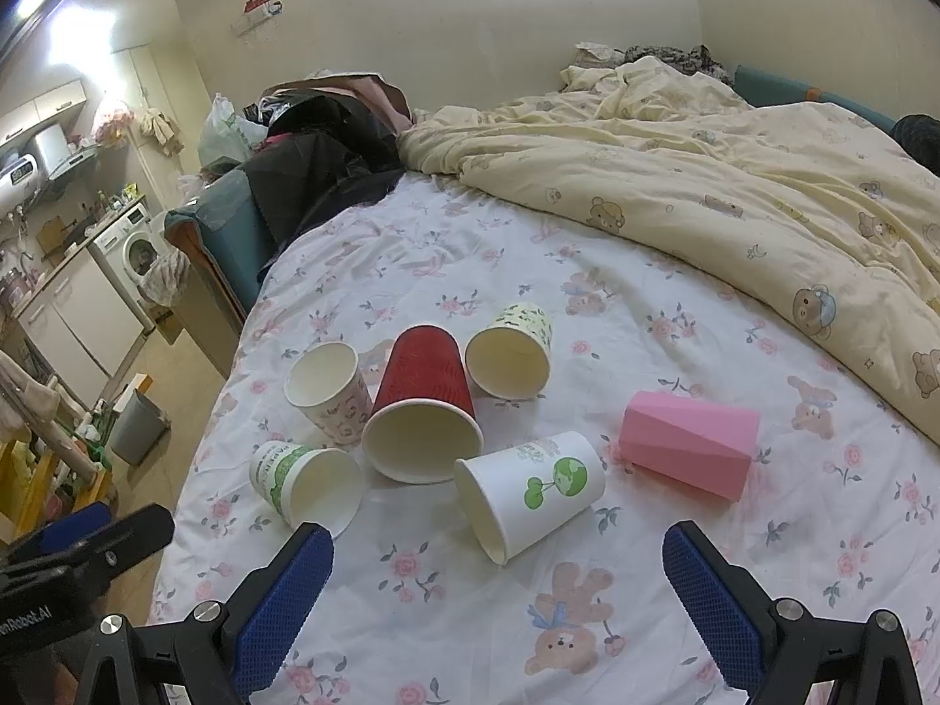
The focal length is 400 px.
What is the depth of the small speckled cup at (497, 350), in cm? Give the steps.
Real size ≈ 7.0 cm
Edge pixels: (465, 349), (550, 353)
Apparent size = sqrt((550 - 465)^2 + (353 - 349)^2) = 85 px
Distance = focal length * real size / apparent size = 400 * 7.0 / 85 = 32.9 cm
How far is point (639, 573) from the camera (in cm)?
23.4
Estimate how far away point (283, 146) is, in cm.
64.4
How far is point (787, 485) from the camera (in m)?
0.237
